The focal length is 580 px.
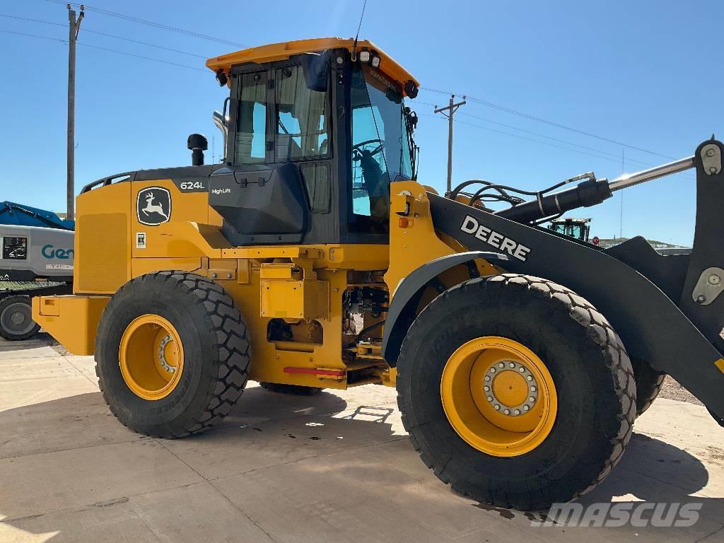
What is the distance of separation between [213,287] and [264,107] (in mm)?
1519

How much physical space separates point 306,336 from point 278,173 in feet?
4.30

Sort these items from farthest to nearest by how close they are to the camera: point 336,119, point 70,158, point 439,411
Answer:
point 70,158 → point 336,119 → point 439,411

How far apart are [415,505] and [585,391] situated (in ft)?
3.67

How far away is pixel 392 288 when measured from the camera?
4004 millimetres

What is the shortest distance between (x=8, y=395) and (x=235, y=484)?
144 inches

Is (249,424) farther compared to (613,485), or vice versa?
(249,424)

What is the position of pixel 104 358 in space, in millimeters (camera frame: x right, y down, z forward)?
(-2126, 715, 4770)

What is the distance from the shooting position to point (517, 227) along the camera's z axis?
11.7ft

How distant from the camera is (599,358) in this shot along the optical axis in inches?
113

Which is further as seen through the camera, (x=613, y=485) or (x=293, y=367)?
(x=293, y=367)

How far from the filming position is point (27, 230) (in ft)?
35.1

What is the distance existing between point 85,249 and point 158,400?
2.06m

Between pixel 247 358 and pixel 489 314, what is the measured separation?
2057 millimetres

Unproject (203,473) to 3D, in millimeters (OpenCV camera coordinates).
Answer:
(-1000, 1277, 3658)

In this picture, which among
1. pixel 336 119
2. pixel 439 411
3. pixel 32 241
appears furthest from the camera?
pixel 32 241

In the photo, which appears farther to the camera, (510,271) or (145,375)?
(145,375)

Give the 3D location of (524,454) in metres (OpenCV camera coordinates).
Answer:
(0.85, 0.96, 3.03)

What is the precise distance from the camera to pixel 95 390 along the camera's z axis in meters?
6.17

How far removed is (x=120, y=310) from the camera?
4738 mm

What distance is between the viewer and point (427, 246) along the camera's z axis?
3.87m

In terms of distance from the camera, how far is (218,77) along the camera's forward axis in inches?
195

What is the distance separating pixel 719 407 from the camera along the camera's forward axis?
2936 mm
